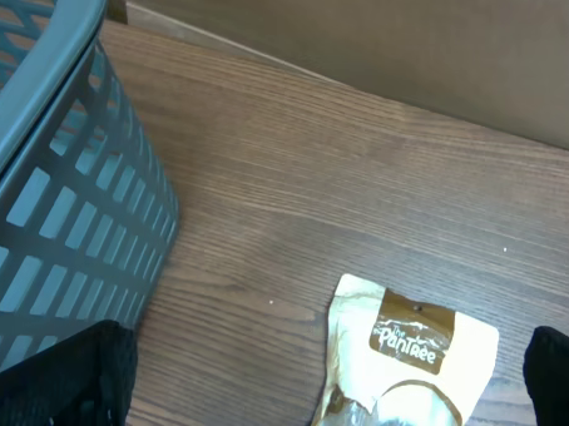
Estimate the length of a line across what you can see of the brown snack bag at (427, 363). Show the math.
Real span ≈ 14.8 cm
Edge pixels: (327, 349), (491, 372)
Apparent span = sqrt((491 - 327)^2 + (372 - 349)^2) = 166 px
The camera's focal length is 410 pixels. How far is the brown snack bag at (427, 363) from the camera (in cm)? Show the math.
Distance from the camera = focal length * real span / apparent span = 410 * 14.8 / 166 = 36.6 cm
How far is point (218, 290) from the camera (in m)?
0.397
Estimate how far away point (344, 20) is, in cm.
43.2
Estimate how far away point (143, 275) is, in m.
0.327
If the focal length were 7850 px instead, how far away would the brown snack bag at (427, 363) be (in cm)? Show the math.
Distance from the camera = focal length * real span / apparent span = 7850 * 14.8 / 166 = 699.9 cm
